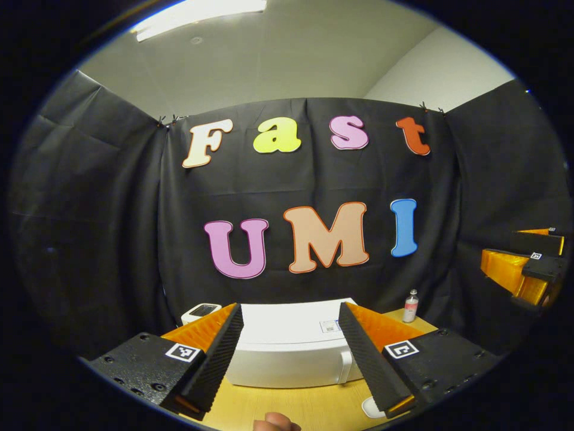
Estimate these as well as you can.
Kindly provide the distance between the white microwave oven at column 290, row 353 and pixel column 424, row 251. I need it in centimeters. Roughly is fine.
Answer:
I get 79 centimeters.
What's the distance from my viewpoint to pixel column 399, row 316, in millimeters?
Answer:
It's 661 millimeters away.
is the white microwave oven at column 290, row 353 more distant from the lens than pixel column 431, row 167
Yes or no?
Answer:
No
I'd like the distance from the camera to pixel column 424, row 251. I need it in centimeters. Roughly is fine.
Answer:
The camera is 73 centimeters from pixel column 424, row 251.
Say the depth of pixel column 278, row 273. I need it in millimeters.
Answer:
I'd estimate 770 millimeters.
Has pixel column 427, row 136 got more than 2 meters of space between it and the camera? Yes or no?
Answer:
No
